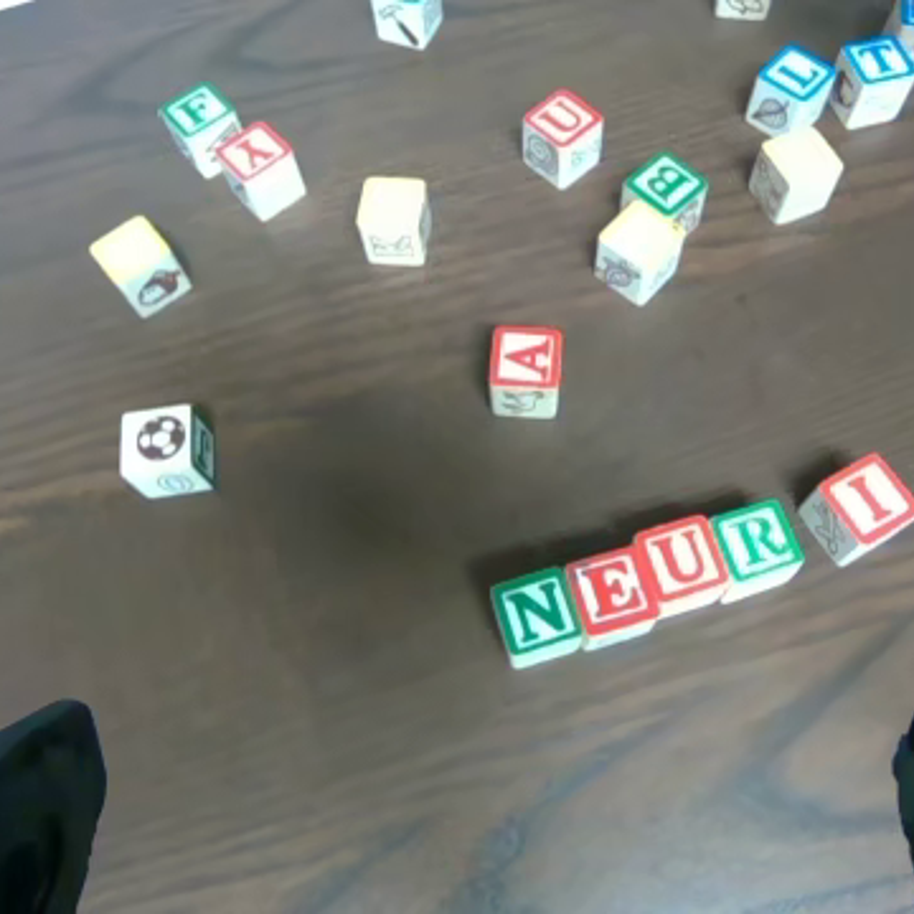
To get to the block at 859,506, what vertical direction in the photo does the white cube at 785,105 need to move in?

down

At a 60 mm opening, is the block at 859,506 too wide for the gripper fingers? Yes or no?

No.

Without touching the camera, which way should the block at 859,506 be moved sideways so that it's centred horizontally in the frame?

left

